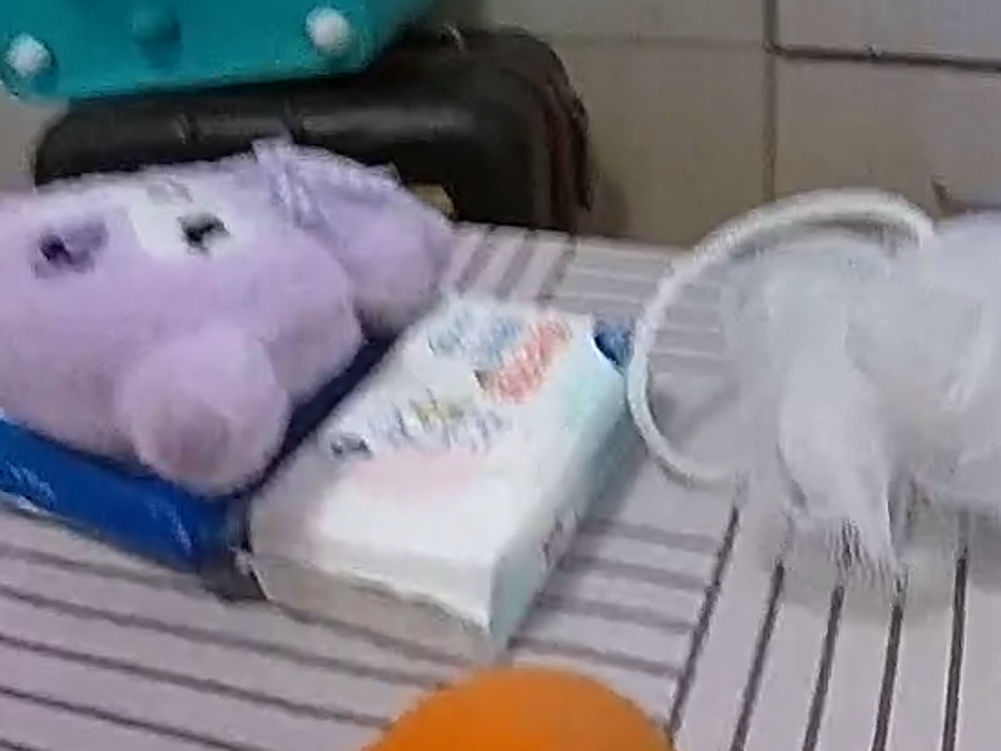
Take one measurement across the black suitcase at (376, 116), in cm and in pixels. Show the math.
Real size ≈ 31.4 cm
Edges: (129, 96), (587, 134)
Apparent size = √((587 - 129)² + (134 - 96)²) = 460 px
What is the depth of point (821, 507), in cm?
20.6
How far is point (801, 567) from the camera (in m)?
0.221
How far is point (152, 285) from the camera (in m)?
0.206
